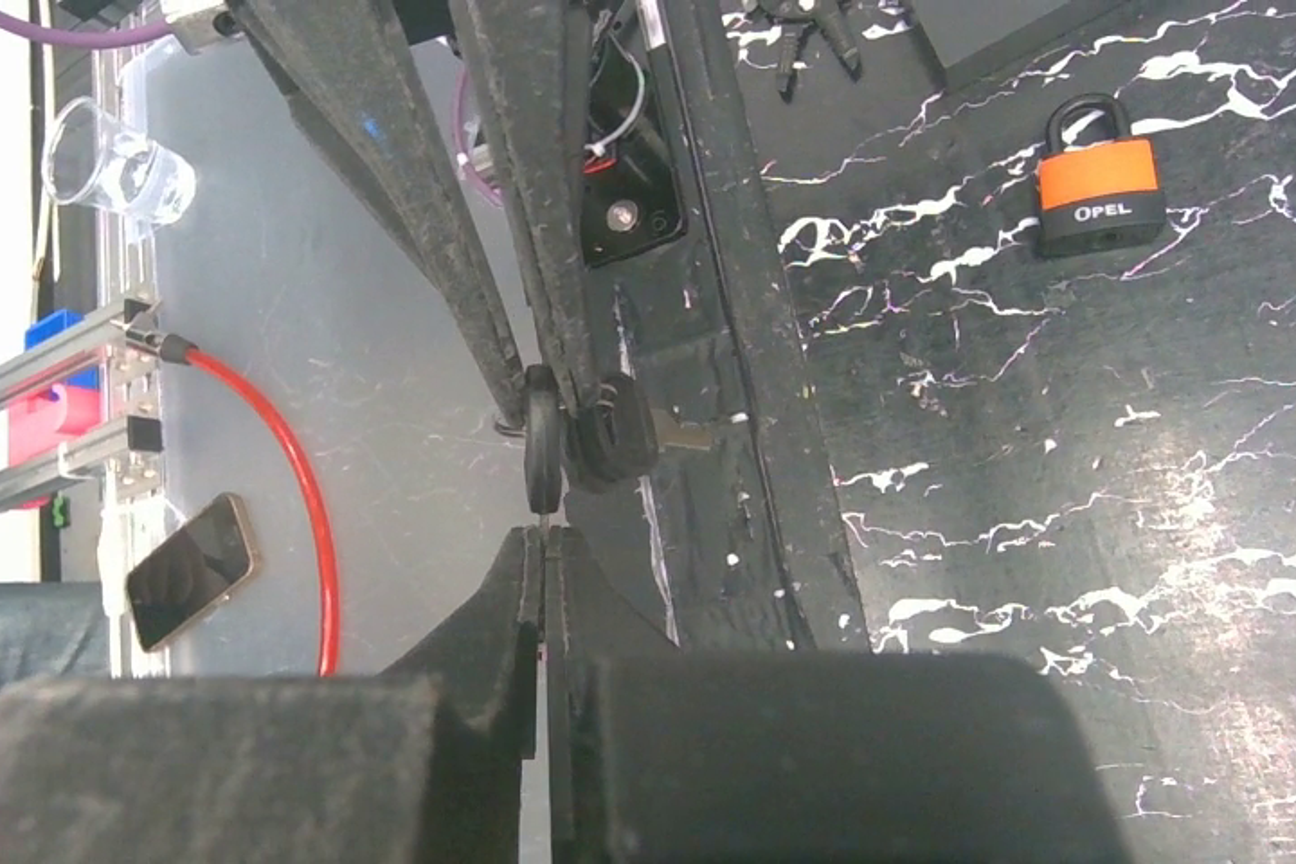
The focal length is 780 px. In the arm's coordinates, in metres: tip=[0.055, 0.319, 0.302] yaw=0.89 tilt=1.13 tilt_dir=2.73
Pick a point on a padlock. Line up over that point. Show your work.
Padlock: pixel (1098, 180)
Going straight down, the gripper lands at: (824, 569)
Gap right in the image ≈ 0.135 m
Gap up in the image ≈ 0.164 m
Image right, in the arm's axes = (cos(yaw), sin(yaw)) = (cos(0.89), sin(0.89)) = (0.629, 0.777)
Image up, in the arm's axes = (-sin(yaw), cos(yaw)) = (-0.777, 0.629)
Move = gap right · image right + gap up · image up = 0.135 · (0.629, 0.777) + 0.164 · (-0.777, 0.629) = (-0.043, 0.208) m
Goal = tip + move = (0.055, 0.319) + (-0.043, 0.208) = (0.012, 0.527) m
Length of the move = √((-0.043)² + 0.208²) = 0.212 m
Already lined up (within 0.02 m)? 0.212 ≥ 0.02, so no
